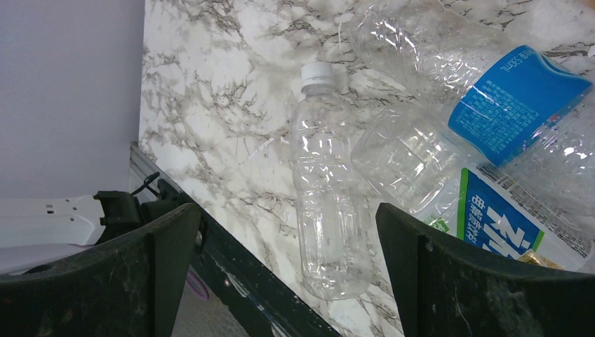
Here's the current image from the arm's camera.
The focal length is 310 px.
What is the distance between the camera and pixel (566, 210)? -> about 177 mm
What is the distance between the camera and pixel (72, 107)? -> about 649 mm
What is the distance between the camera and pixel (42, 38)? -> about 575 mm
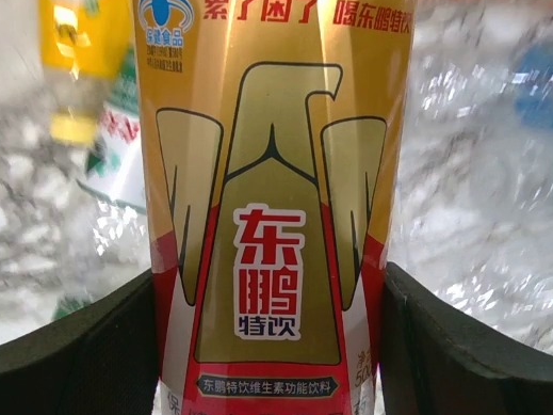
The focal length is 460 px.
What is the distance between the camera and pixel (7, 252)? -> about 343 mm
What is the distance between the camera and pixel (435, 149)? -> about 354 mm
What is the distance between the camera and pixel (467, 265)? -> about 366 mm
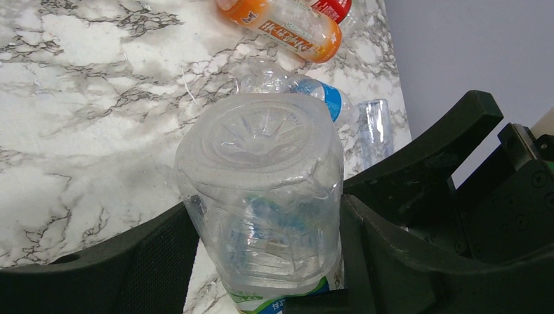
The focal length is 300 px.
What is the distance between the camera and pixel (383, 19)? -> about 700 mm
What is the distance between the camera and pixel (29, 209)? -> about 228 mm
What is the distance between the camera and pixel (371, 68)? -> about 632 mm
